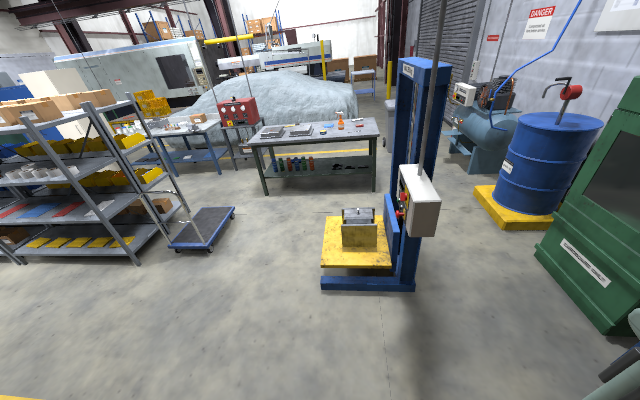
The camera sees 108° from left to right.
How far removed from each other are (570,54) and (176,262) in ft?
15.365

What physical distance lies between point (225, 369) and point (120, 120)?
9.403m

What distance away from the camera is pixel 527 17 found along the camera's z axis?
115.94 inches

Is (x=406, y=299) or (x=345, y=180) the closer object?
(x=406, y=299)

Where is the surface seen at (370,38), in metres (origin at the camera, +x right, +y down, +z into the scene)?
(4.356, -13.932, 20.174)

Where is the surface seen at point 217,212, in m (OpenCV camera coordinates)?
(-1.324, 0.162, 3.022)

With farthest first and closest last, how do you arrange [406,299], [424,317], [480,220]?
1. [480,220]
2. [406,299]
3. [424,317]

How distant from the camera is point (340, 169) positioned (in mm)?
3367

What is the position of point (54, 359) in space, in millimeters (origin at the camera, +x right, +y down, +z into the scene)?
(-2082, 1251, 1834)

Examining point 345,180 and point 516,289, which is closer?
point 516,289

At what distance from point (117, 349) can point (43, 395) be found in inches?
17.14

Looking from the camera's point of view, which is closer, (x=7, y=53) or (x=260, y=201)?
(x=260, y=201)

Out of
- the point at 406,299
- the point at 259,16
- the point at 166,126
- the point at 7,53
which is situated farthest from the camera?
the point at 259,16

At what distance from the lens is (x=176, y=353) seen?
5.812ft

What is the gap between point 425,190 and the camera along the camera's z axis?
1099 millimetres

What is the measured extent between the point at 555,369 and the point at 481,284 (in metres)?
0.631

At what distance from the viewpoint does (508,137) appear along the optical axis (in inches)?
115.06

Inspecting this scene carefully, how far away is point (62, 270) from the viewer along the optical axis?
105.25 inches

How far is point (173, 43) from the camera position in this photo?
756.4 cm

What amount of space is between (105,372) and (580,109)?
4.701 meters

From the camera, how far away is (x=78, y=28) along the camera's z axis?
32.907 feet

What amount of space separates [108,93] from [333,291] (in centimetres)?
297.7

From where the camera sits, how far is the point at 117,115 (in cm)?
945.4
